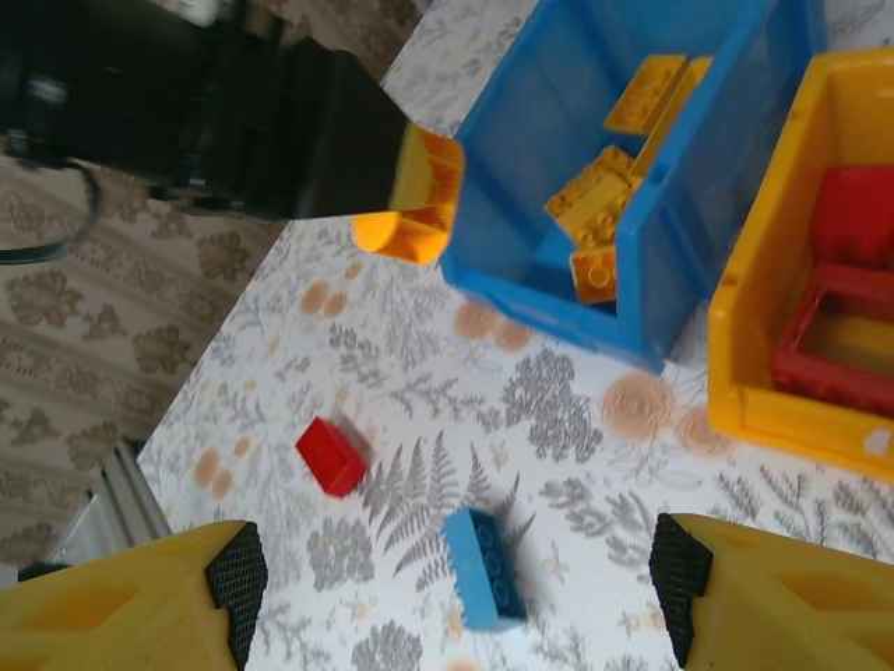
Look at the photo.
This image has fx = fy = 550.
### A guess about which side of the square red plastic brick at (x=333, y=462) the blue brick at (x=479, y=559) is on turned out incorrect. Which side was guessed, right or left?
a: left
b: right
a

### Tap the blue brick at (x=479, y=559) on its right side, camera view. Does the blue brick at (x=479, y=559) end up farther or closer, relative to the square red plastic brick at (x=333, y=462)?
a: farther
b: closer
b

